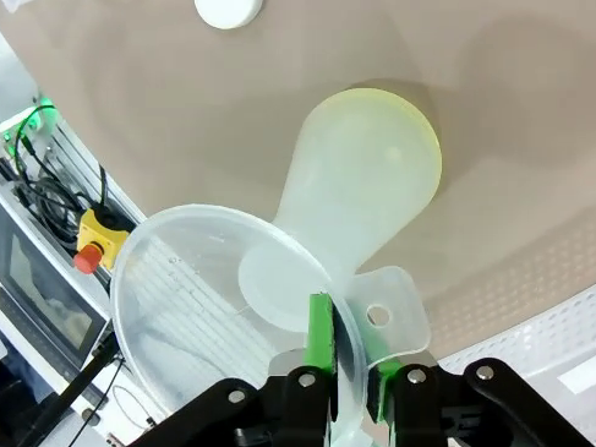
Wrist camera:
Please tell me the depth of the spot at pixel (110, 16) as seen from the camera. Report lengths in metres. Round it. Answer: I'd estimate 0.35 m.
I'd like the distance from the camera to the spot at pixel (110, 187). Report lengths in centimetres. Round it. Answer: Depth: 68 cm.
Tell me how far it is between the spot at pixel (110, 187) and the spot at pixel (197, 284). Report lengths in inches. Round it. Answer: That's roughly 23 in.
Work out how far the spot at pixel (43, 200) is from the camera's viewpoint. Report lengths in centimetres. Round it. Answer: Looks like 74 cm.
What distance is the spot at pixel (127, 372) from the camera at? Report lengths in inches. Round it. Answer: About 35 in.
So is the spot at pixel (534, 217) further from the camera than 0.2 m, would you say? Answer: Yep.
